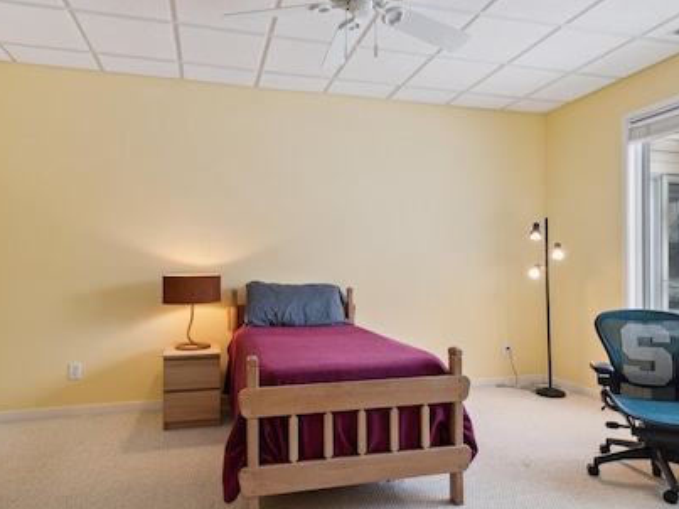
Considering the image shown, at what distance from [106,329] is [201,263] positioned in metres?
0.87

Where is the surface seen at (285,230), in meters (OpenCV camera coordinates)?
(-0.46, -0.21, 4.04)

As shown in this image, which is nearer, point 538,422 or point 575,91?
point 538,422

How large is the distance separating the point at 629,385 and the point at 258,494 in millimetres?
2210

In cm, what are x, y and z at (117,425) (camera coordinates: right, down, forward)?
(-161, 124, 337)

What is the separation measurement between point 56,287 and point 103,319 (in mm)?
415

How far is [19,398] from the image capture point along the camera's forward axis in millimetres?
3483

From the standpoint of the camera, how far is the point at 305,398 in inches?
81.2

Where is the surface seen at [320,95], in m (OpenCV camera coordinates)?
(-0.17, -1.38, 4.15)

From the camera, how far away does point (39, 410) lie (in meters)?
3.51

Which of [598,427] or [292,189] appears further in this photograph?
[292,189]

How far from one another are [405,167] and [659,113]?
6.40ft

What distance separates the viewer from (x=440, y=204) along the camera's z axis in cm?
445

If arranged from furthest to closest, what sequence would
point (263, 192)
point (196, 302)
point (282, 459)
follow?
point (263, 192) → point (196, 302) → point (282, 459)

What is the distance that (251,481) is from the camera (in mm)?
1994

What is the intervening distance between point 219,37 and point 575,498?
3.36 m

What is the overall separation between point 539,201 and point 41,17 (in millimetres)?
4303

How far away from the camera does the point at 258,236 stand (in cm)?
397

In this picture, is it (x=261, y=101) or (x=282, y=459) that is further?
(x=261, y=101)

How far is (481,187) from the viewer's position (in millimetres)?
4562

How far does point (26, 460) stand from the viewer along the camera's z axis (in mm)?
2738

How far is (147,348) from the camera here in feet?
12.2

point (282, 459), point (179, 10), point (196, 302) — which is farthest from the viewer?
point (196, 302)
